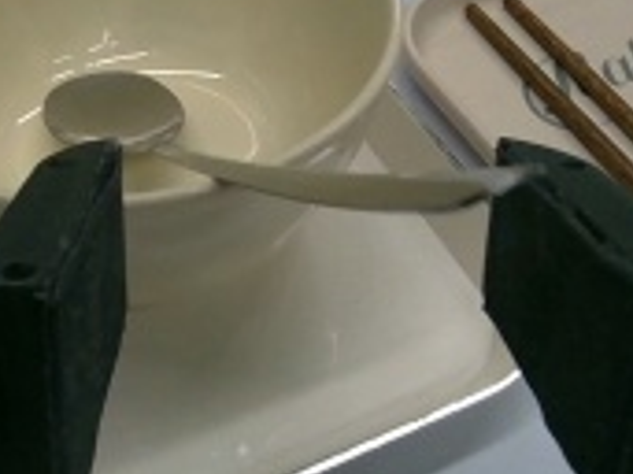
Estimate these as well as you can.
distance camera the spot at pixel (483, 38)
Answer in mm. 264 mm
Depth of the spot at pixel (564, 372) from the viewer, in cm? 8.7 cm
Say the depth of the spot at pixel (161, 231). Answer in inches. 5.5 in
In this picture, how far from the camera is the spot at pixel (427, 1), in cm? 25.8 cm
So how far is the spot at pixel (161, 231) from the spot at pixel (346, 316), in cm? 7.0 cm
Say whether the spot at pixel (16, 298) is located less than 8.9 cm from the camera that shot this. Yes
